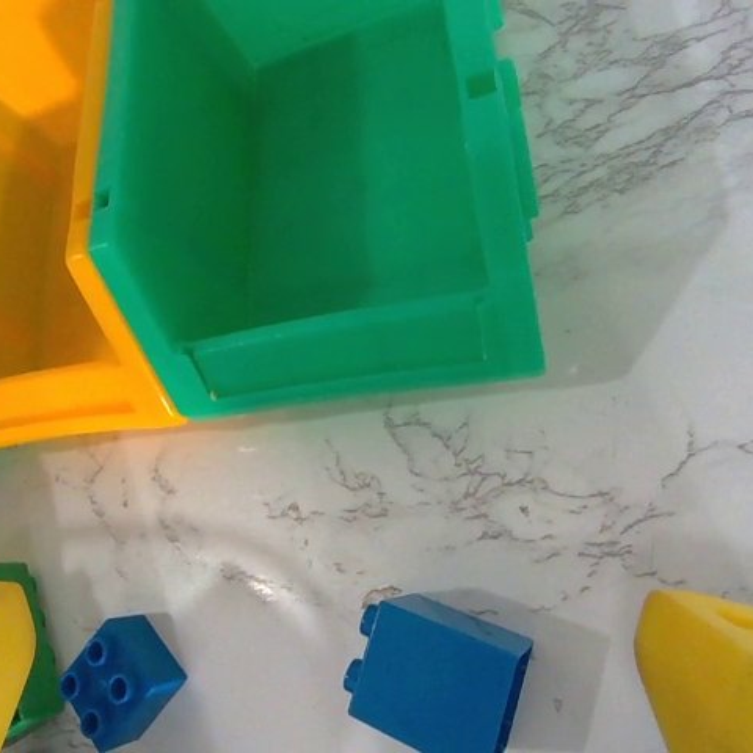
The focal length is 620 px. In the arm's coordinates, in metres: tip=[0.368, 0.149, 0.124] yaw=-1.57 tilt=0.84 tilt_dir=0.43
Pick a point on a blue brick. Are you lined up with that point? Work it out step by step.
Blue brick: pixel (441, 680)
Spot straight below the gripper: (488, 602)
Offset right in the picture ≈ -0.006 m
Offset up in the picture ≈ -0.018 m
Picture right, in the arm's axes = (cos(yaw), sin(yaw)) = (cos(-1.57), sin(-1.57)) = (0.001, -1.000)
Picture up, in the arm's axes = (-sin(yaw), cos(yaw)) = (1.000, 0.001)
Move = offset right * picture right + offset up * picture up = -0.006 * (0.001, -1.000) + (-0.018) * (1.000, 0.001) = (-0.018, 0.006) m
Goal = tip + move = (0.368, 0.149) + (-0.018, 0.006) = (0.350, 0.155) m
Distance to move = sqrt((-0.018)^2 + 0.006^2) = 0.019 m
Lined up (within 0.02 m)? 0.019 < 0.02, so yes
